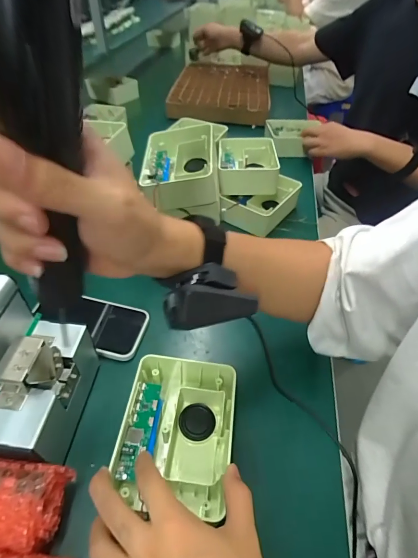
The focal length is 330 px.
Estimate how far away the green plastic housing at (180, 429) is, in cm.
34.7
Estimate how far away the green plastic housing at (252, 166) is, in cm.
62.5
